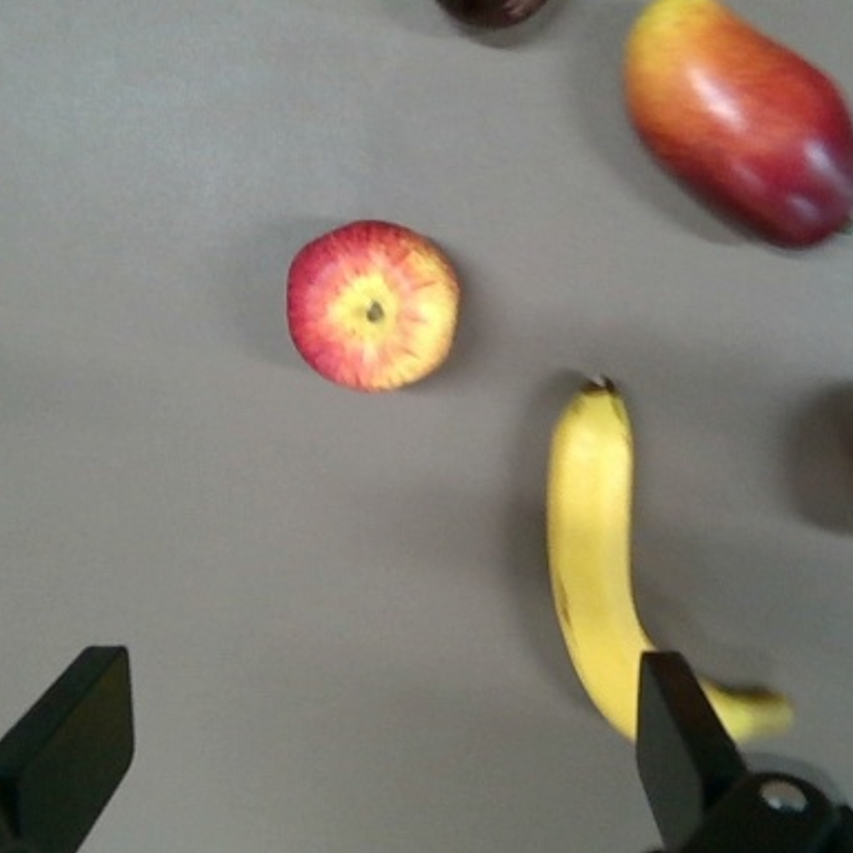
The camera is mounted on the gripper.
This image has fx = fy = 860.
Which way in the image should the pinker apple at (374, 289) be dragged so it ends up nearer the yellow banana, left or right?
Answer: right
A curtain drawn across the picture starting from the left side would cover which first, the yellow banana or the pinker apple?
Answer: the pinker apple
If you spun the picture half a turn, which of the yellow banana or the pinker apple would sit lower in the frame?
Answer: the pinker apple
If this picture were rotated 90 degrees clockwise, which of the pinker apple or the yellow banana would be further left?
Answer: the yellow banana
